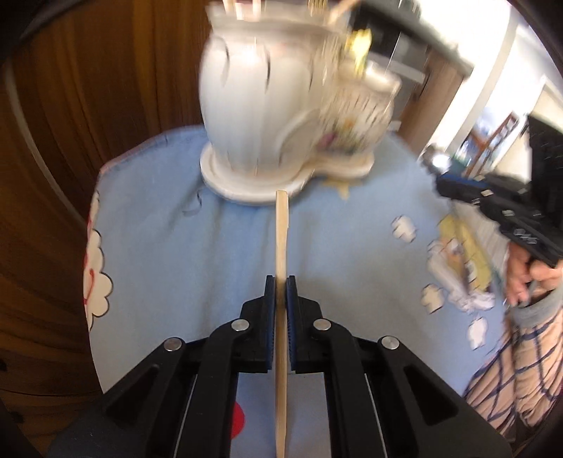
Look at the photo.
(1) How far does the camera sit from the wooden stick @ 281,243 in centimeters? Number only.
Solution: 13.0
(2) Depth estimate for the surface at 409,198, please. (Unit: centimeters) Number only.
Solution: 23.1
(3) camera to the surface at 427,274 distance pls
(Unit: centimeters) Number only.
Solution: 17.5
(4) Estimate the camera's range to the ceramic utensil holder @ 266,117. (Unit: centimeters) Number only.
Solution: 11.2
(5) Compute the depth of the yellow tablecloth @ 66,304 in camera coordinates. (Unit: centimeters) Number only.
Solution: not in the image
